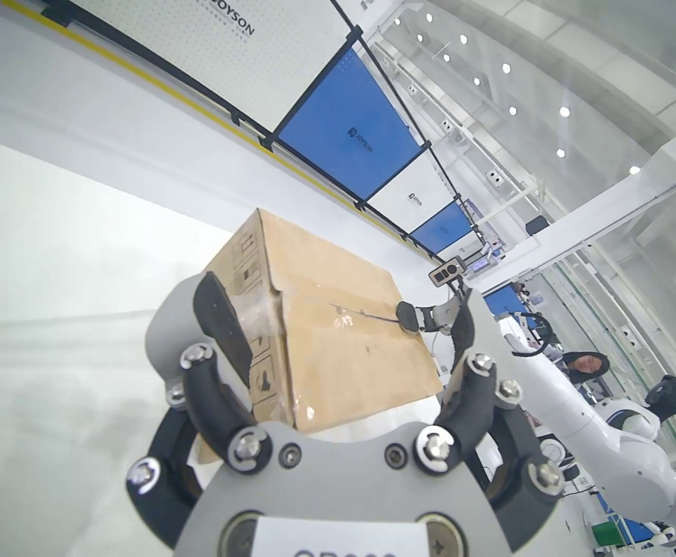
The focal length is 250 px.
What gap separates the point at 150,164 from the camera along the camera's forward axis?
1.157m

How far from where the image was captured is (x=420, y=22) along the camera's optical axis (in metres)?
8.684

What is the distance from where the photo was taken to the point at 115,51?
134.5cm

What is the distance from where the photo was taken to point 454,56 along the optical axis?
27.185ft

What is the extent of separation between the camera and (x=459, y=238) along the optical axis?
17.193 feet

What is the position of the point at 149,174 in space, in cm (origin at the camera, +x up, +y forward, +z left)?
(48.4, 112.6, 91.0)

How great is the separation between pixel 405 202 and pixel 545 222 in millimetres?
5149

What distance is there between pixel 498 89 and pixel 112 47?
10.512 meters

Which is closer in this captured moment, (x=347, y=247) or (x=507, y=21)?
(x=347, y=247)

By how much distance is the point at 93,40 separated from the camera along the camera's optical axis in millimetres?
1241

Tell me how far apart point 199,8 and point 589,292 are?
36.604ft

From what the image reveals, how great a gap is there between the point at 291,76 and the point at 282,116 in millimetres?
311

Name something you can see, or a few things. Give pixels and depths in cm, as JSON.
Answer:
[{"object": "wall panels", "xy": [347, 132], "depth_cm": 244.6}]

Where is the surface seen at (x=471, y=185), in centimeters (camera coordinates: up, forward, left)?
(315.2, 844.5, -429.8)

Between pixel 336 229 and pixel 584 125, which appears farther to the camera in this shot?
pixel 584 125

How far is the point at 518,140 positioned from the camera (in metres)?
7.864

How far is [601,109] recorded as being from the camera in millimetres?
5695

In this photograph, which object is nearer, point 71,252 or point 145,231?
point 71,252
